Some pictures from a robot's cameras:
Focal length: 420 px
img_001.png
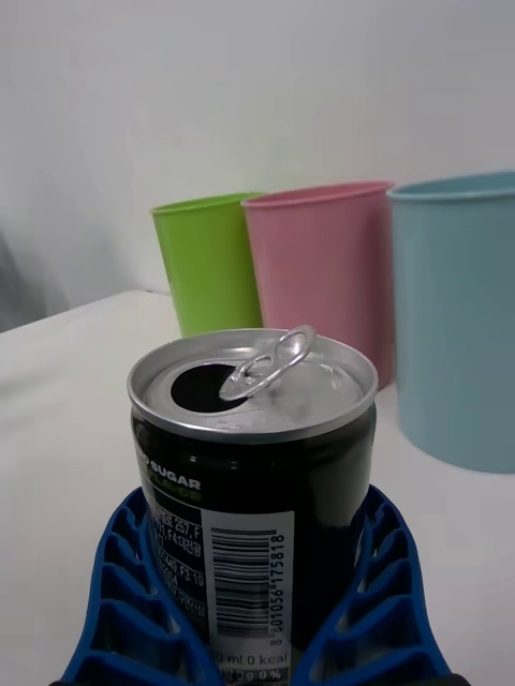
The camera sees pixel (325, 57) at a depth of 522mm.
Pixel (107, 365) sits 695mm from the camera.
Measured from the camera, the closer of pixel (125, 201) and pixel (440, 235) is pixel (440, 235).
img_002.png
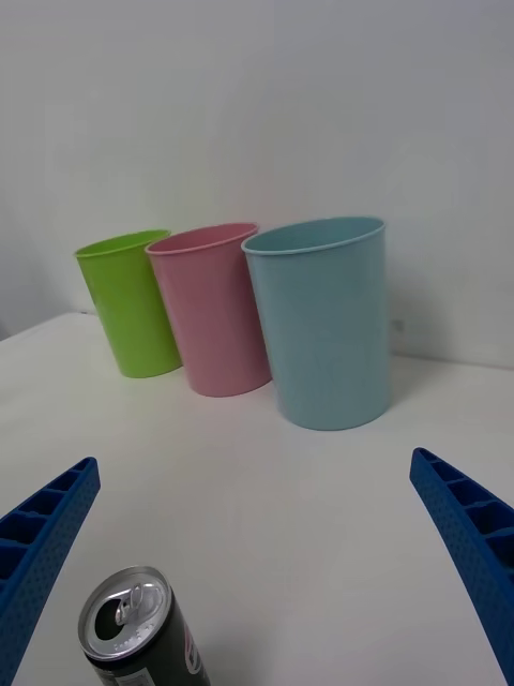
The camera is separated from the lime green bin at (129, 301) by 672mm.
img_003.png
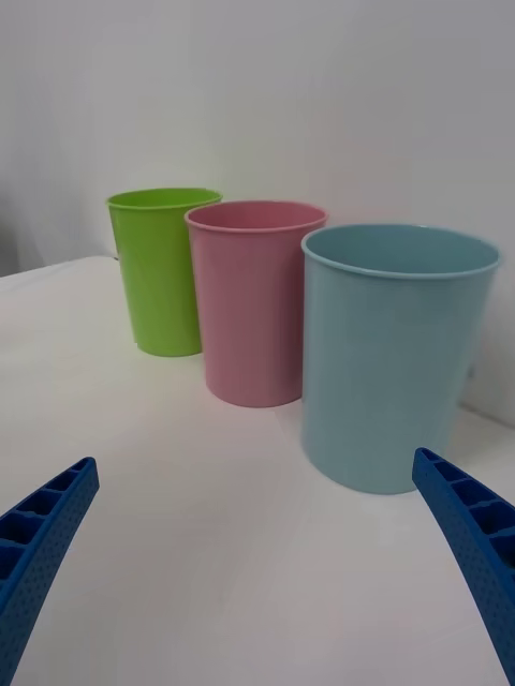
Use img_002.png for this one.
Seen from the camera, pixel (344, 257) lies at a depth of 415mm.
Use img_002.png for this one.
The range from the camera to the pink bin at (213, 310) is 565mm.
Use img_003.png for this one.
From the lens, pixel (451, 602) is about 313mm away.
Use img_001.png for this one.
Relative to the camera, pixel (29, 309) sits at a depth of 1738mm.
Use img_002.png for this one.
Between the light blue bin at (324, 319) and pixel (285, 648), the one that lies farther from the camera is the light blue bin at (324, 319).
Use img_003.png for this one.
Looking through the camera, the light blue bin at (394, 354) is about 331mm away.
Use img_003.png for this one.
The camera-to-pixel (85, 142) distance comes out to 958mm.
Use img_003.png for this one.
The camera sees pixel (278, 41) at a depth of 528mm.
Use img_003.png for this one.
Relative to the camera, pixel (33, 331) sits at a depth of 728mm.
